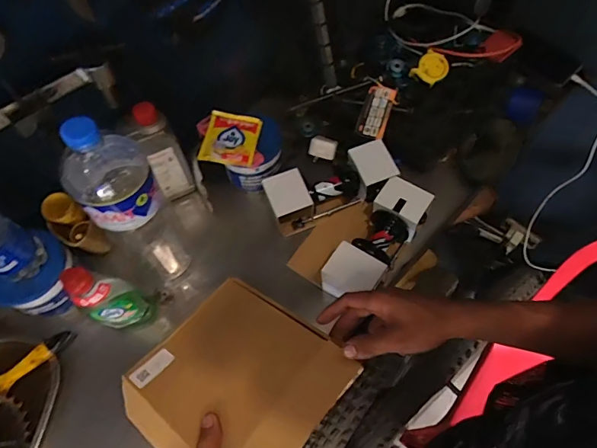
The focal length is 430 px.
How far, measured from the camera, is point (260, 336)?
1.743ft

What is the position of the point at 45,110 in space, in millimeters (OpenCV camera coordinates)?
(-285, -128, 505)

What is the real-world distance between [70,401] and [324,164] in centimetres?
52.0

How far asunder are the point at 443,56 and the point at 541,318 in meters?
0.496

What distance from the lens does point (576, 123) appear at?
0.808 m

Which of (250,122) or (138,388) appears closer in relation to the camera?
(138,388)

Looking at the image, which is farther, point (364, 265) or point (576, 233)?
point (576, 233)

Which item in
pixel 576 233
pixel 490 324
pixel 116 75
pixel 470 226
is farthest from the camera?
pixel 470 226

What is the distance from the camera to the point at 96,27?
518 mm

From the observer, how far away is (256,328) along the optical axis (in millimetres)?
540

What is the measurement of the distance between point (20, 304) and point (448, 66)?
75.6cm

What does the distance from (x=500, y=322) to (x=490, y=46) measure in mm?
529

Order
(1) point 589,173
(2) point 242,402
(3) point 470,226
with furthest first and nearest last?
(3) point 470,226
(1) point 589,173
(2) point 242,402

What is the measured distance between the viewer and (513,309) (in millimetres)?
443

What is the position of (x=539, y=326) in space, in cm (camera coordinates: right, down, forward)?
(25.3, 10.8, 42.8)

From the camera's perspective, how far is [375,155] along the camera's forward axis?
0.650m

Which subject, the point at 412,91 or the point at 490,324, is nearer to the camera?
the point at 490,324

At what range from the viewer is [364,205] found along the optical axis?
0.704 metres

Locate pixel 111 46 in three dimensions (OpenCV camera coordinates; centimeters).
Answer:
(-22.8, -21.8, 54.2)

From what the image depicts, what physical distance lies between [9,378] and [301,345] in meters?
0.388

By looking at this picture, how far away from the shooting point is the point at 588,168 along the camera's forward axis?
0.824 metres

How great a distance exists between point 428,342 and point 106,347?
49.4cm

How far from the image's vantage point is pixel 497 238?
125.2 centimetres
